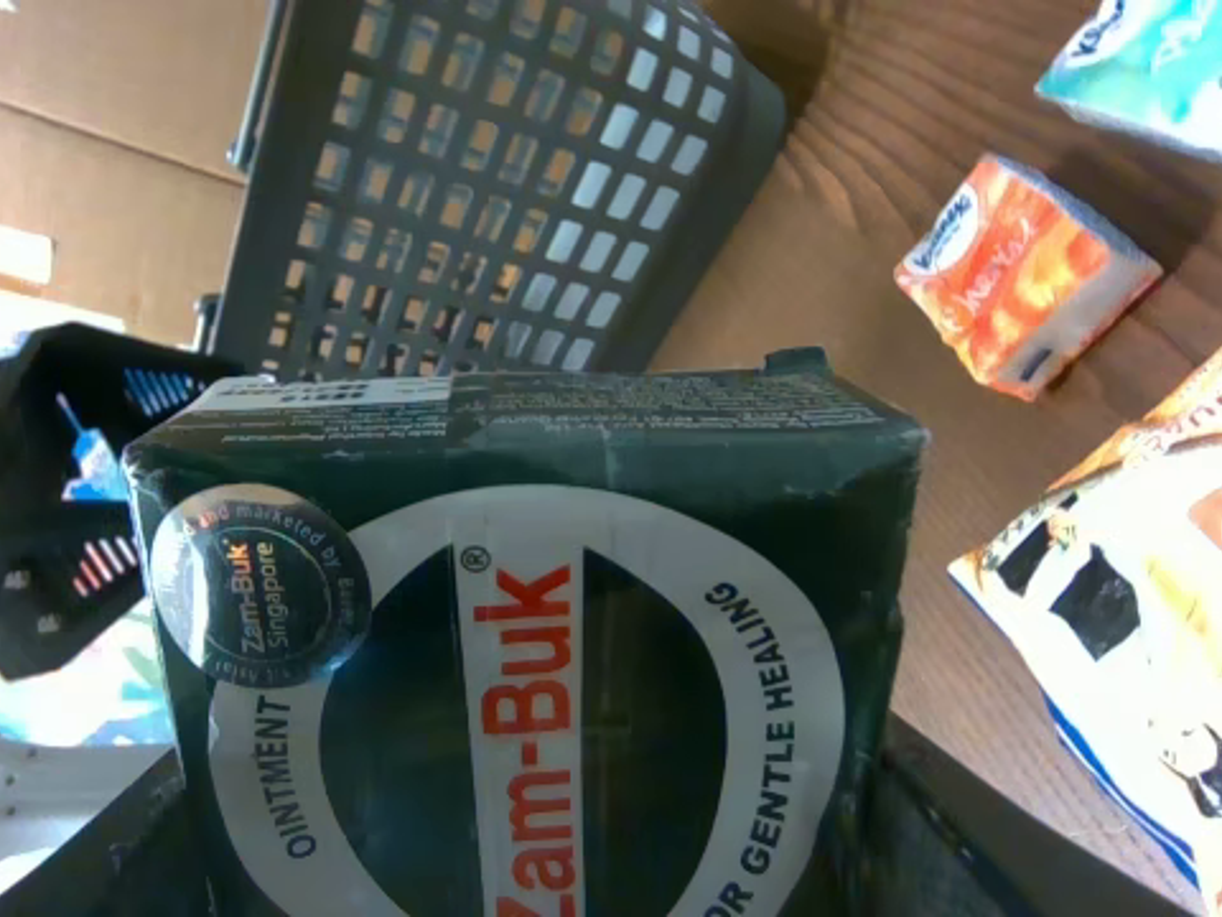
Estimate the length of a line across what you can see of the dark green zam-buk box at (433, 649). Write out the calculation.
Actual size ~ 5.8 cm
Edges: (165, 661), (900, 629)
Size in pixels = sqrt((900 - 165)**2 + (661 - 629)**2) = 736 px
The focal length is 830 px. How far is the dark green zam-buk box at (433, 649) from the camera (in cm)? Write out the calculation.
Distance = focal length * actual size / size in pixels = 830 * 5.8 / 736 = 6.5 cm
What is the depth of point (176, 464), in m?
0.060
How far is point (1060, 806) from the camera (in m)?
0.234
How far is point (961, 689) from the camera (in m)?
0.273
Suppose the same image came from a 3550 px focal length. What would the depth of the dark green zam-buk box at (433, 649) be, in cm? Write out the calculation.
Distance = focal length * actual size / size in pixels = 3550 * 5.8 / 736 = 28.0 cm
